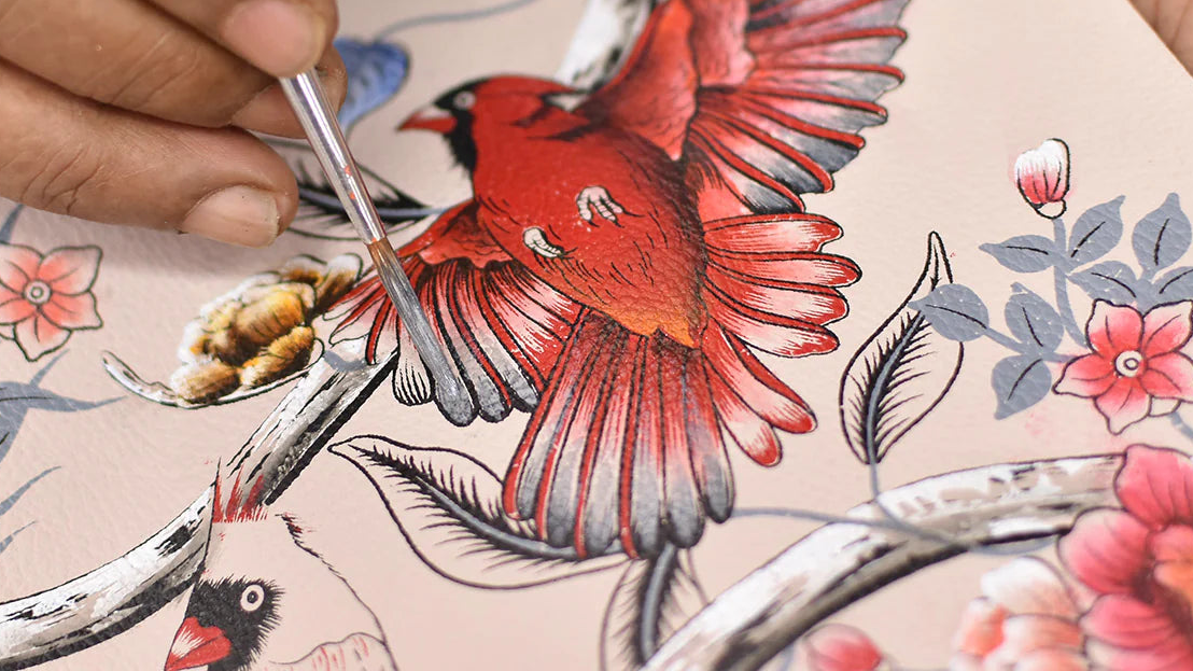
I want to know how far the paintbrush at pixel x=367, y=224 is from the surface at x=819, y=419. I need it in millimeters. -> around 66mm
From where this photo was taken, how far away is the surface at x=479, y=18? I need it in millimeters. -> around 225mm
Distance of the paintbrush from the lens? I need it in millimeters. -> around 177mm
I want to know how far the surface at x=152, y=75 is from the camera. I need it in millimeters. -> around 168mm
